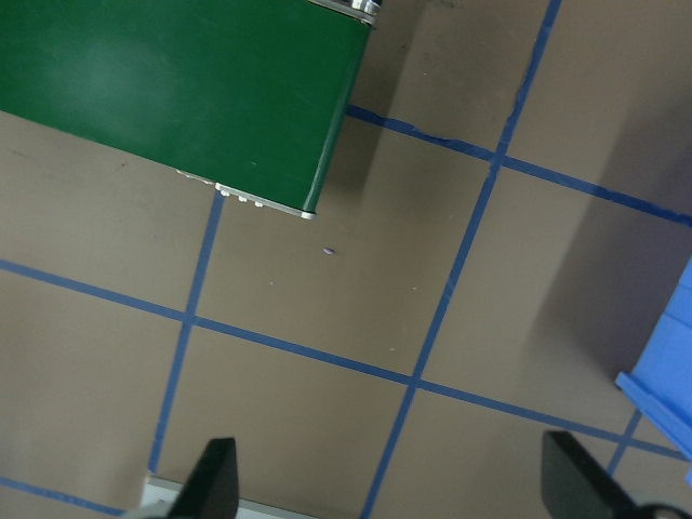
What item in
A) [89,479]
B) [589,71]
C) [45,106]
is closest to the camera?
[45,106]

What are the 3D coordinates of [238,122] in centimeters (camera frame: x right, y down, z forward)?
(-8.8, -10.7, 39.3)

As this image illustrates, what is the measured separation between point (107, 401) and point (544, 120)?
0.522m

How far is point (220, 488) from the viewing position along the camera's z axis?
125 millimetres

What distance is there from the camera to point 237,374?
20.56 inches

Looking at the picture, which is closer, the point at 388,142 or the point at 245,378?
the point at 388,142

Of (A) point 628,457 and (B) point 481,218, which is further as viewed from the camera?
(A) point 628,457

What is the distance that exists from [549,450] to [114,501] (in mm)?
574

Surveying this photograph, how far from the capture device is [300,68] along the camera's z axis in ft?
1.261

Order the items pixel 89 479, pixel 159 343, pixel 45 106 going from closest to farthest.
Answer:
pixel 45 106 < pixel 159 343 < pixel 89 479

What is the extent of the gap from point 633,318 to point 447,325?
19.0cm

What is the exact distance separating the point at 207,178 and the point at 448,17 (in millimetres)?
252

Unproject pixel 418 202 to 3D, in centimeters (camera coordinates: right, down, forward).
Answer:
(6.5, -5.4, 47.9)

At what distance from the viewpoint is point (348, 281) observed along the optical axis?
0.498m

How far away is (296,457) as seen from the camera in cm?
54.7

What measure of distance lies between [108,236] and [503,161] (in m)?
0.385

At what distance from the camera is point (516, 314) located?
50.7 cm

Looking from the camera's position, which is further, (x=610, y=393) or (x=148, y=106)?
(x=610, y=393)

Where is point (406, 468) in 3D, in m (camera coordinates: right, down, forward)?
(0.061, 0.232, 0.551)

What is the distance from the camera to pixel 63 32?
1.235 feet

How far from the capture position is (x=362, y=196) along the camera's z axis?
1.564ft

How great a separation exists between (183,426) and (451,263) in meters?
0.333

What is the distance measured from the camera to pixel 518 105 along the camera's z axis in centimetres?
45.7
